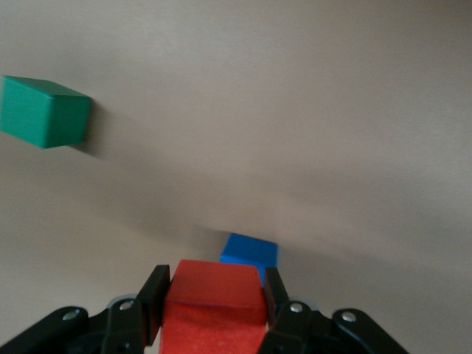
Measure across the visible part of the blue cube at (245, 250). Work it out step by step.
True size: about 5.0 cm
Endpoints: (227, 241), (274, 266)
Apparent size = sqrt((274 - 227)^2 + (266 - 241)^2) = 53 px
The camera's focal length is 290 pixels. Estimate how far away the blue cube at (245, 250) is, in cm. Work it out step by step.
Depth = focal length * true size / apparent size = 290 * 5.0 / 53 = 27.4 cm
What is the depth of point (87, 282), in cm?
33.1
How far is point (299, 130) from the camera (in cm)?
25.5
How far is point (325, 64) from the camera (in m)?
0.240
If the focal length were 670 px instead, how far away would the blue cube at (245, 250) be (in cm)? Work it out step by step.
Depth = focal length * true size / apparent size = 670 * 5.0 / 53 = 63.2 cm
